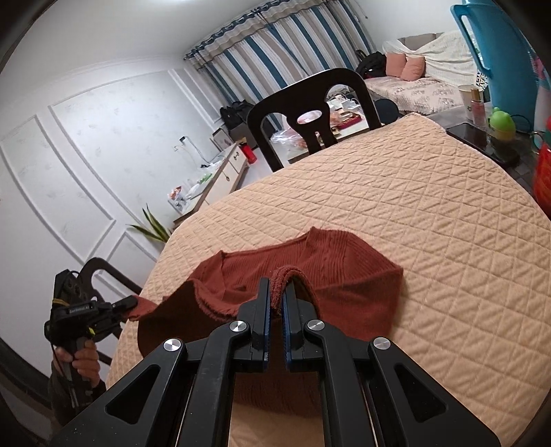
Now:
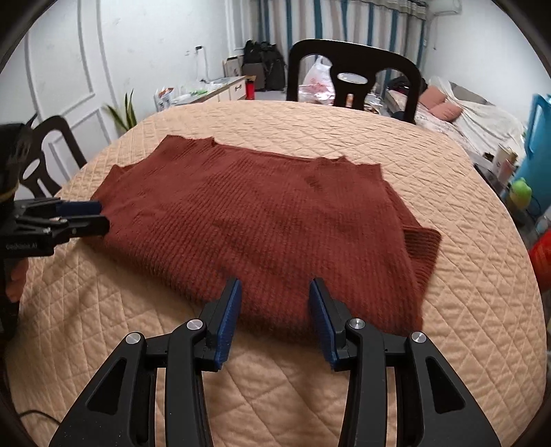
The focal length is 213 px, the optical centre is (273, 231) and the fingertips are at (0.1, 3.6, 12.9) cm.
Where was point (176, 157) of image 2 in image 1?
[204, 278]
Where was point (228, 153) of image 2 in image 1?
[236, 261]
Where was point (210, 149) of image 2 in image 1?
[223, 262]
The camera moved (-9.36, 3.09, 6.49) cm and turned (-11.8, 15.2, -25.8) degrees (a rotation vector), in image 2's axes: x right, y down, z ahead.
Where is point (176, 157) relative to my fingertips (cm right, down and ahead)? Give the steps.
In image 1: (204, 278)
Lens distortion: too large to triangulate
Estimated depth ≈ 25.1 cm
Right of the camera ≈ -13.0 cm
Down from the camera ≈ -9.8 cm
From the fingertips = (right, down, depth) - fingertips = (-13.0, -9.8, 25.1) - (0.1, 3.6, 12.9) = (-13.1, -13.4, 12.2) cm
Is that point where the fingertips would close? no
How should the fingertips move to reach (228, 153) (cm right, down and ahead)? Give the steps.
In image 1: (236, 261)
Lens distortion: small
Corrected for the turn = (236, 261) rotated by (11.8, -15.2, 25.8) degrees = (175, 185)
Parallax in x = 175 - 228 = -53 px
Pixels from centre = 175 - 273 = -98 px
Depth = (focal length × move right - pixels from centre × move ahead) / parallax = (213 × (-9.36) - (-98) × 6.49) / (-53) = (-1993.68 - (-636.02)) / (-53) = -1357.66 / (-53) = 25.6 cm
Right of the camera ≈ -5.8 cm
Down from the camera ≈ -10.0 cm
From the fingertips = (right, down, depth) - fingertips = (-5.8, -10.0, 25.6) - (0.1, 3.6, 12.9) = (-5.9, -13.6, 12.7) cm
Is that point where the fingertips would close? no
